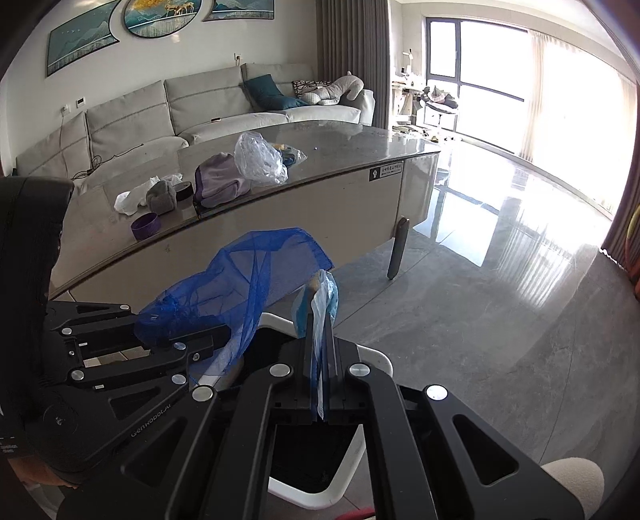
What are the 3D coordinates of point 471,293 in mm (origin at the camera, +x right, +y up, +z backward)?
(520, -103, -718)

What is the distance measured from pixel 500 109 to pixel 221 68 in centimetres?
369.8

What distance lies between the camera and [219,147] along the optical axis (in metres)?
0.648

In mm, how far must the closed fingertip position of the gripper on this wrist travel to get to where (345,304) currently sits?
590

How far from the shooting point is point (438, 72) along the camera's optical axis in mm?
2731

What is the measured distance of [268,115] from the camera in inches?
57.91

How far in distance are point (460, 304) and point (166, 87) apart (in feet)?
7.991

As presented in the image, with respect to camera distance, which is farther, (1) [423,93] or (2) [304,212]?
(1) [423,93]

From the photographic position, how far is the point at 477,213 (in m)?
1.195

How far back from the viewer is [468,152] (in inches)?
98.38

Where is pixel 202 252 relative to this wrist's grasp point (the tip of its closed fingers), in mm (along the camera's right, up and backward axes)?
(-177, 52, -210)

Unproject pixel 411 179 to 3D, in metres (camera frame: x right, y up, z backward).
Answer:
(0.235, 0.214, -0.575)

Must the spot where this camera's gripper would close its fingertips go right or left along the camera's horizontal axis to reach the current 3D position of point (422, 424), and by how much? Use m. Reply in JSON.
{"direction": "right", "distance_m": 0.030}

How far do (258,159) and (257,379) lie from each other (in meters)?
0.333

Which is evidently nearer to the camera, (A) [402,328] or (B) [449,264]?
(A) [402,328]

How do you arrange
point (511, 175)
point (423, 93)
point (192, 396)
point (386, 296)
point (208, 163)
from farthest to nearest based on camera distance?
point (423, 93) → point (511, 175) → point (386, 296) → point (208, 163) → point (192, 396)

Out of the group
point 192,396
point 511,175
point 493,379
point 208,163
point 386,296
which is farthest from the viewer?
point 511,175

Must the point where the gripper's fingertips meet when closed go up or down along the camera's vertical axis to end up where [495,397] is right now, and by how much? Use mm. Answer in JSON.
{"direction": "down", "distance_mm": 303}

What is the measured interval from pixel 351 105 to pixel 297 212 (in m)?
2.035

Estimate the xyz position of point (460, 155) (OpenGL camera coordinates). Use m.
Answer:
(1.630, 1.243, -2.307)

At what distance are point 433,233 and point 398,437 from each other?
1.089 meters

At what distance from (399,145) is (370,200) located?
0.222 meters

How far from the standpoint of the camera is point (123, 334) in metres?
0.110

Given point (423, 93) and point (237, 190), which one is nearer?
point (237, 190)

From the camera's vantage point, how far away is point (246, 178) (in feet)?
1.085

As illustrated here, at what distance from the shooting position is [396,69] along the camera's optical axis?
2.743 meters

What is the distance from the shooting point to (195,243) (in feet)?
1.060
